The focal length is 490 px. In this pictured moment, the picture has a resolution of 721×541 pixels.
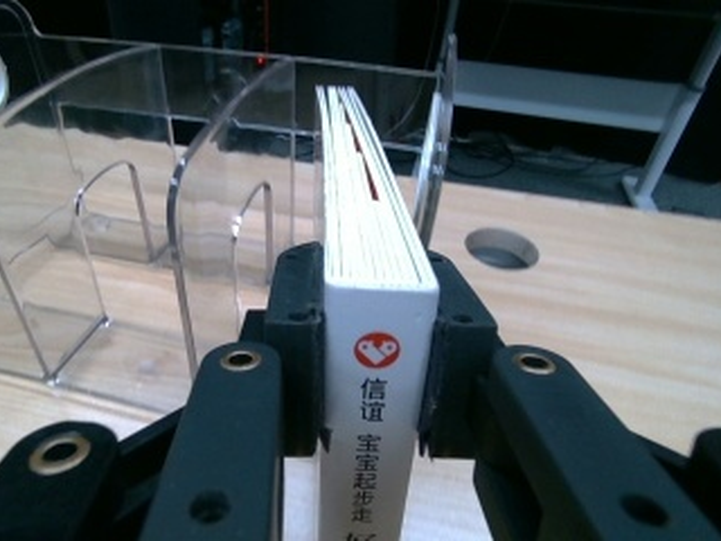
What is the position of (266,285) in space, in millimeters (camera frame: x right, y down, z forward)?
(-57, 9, 296)

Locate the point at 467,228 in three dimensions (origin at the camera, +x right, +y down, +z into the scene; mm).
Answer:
(77, -30, 365)

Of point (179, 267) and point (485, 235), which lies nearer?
point (179, 267)

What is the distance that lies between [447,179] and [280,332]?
1.801 m

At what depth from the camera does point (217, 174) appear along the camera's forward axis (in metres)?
0.180

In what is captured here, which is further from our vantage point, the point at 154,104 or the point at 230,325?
the point at 154,104

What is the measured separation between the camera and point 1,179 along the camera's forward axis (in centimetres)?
17.2

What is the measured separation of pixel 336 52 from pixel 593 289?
4.590 ft

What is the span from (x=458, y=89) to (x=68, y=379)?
1631 mm

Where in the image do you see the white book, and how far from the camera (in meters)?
(368, 294), 0.075 meters

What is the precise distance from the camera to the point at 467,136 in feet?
6.881

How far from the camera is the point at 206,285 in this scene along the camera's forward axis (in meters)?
0.187

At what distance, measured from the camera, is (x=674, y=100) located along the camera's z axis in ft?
5.168

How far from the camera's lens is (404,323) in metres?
0.076

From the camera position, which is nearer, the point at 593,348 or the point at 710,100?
the point at 593,348

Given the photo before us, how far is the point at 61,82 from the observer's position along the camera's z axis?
0.191 metres

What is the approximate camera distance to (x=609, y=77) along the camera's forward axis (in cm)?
158.4
